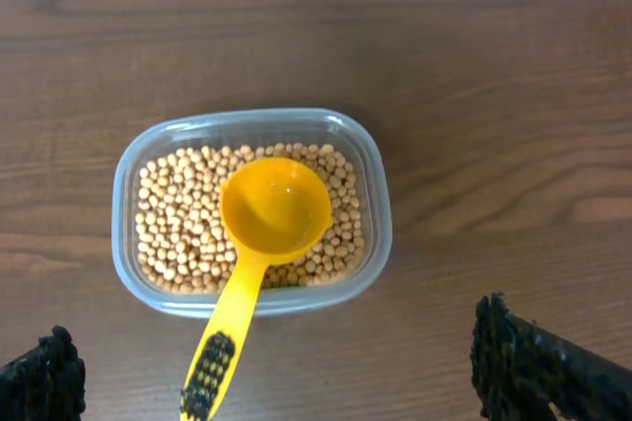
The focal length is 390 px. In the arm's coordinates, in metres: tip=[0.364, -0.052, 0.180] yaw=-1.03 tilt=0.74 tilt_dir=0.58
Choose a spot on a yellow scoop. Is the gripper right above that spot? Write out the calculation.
Yellow scoop: pixel (275, 201)
Where the gripper would land: (271, 347)
Offset right in the image ≈ 0.002 m
Offset up in the image ≈ 0.087 m
Image right, in the arm's axes = (cos(yaw), sin(yaw)) = (cos(-1.03), sin(-1.03)) = (0.515, -0.857)
Image up, in the arm's axes = (-sin(yaw), cos(yaw)) = (0.857, 0.515)
Move = offset right · image right + offset up · image up = 0.002 · (0.515, -0.857) + 0.087 · (0.857, 0.515) = (0.076, 0.043) m
Target = tip + move = (0.364, -0.052) + (0.076, 0.043) = (0.440, -0.009) m
Length of the move = √(0.076² + 0.043²) = 0.087 m
Lined up (within 0.02 m)? 0.087 ≥ 0.02, so no
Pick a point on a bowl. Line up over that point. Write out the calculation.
Bowl: pixel (262, 127)
Where the gripper would land: (271, 347)
Offset right in the image ≈ -0.005 m
Offset up in the image ≈ 0.131 m
Image right, in the arm's axes = (cos(yaw), sin(yaw)) = (cos(-1.03), sin(-1.03)) = (0.515, -0.857)
Image up, in the arm's axes = (-sin(yaw), cos(yaw)) = (0.857, 0.515)
Move = offset right · image right + offset up · image up = -0.005 · (0.515, -0.857) + 0.131 · (0.857, 0.515) = (0.110, 0.072) m
Target = tip + move = (0.364, -0.052) + (0.110, 0.072) = (0.474, 0.020) m
Length of the move = √(0.110² + 0.072²) = 0.131 m
Lined up already (within 0.02 m)? 0.131 ≥ 0.02, so no
